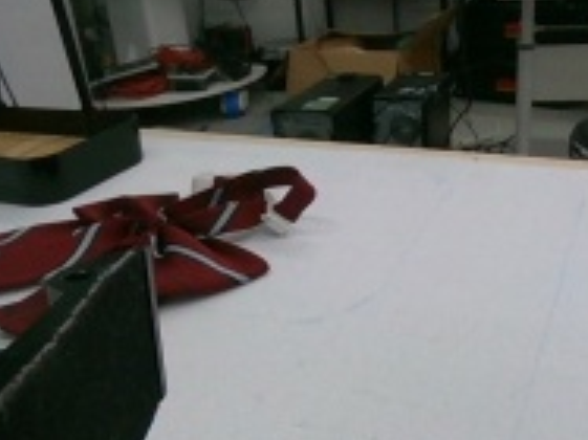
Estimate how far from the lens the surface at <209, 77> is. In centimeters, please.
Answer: 320.1 centimeters
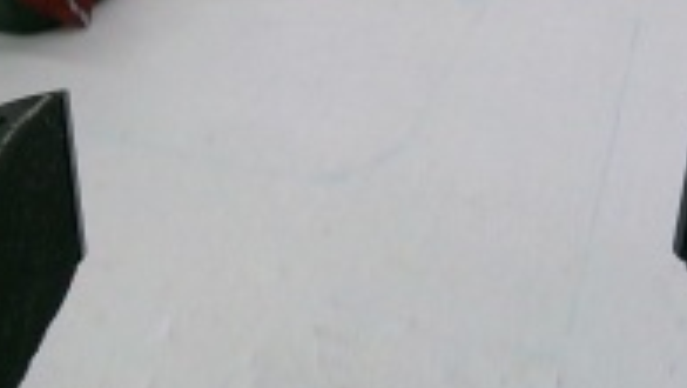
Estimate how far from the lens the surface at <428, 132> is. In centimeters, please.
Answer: 29.7 centimeters
